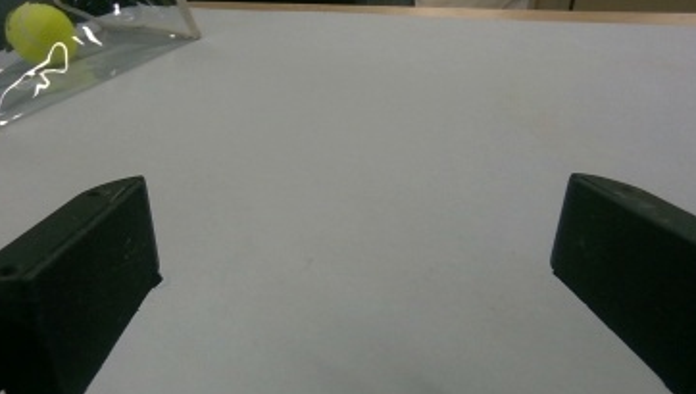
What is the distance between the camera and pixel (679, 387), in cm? I'd say 6.9 centimetres.
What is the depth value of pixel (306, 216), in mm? Somewhere near 208 millimetres.
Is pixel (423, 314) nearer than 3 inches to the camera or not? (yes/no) No
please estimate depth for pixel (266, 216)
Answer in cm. Close to 21.1 centimetres.
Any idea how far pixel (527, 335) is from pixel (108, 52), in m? ~0.529 metres
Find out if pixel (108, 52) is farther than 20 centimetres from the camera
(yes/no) Yes
